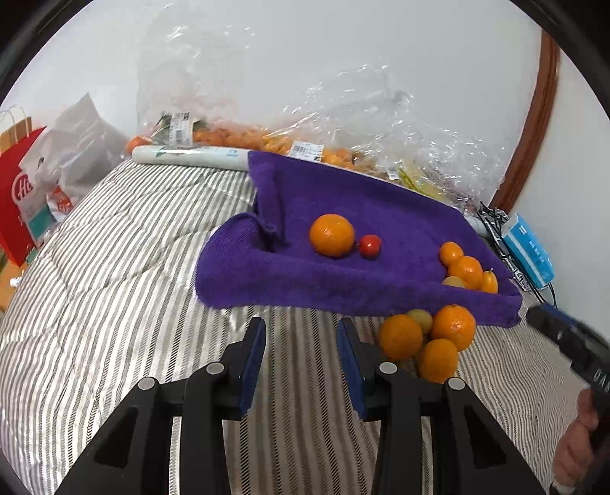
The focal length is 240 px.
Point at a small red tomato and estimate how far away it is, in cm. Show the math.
Pixel: (370, 246)
Edges: (366, 258), (372, 234)
Apparent span = √((372 - 366)² + (258 - 234)²) = 25 px
True span ≈ 2.4 cm
Distance from the camera = focal length · true span / apparent span = 240 · 2.4 / 25 = 23.0 cm
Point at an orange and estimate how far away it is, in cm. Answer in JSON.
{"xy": [331, 235], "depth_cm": 20.0}
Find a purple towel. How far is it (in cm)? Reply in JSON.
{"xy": [381, 213], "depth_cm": 31.0}
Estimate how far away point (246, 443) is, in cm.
9.8
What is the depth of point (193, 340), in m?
0.135
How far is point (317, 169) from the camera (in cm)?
30.2
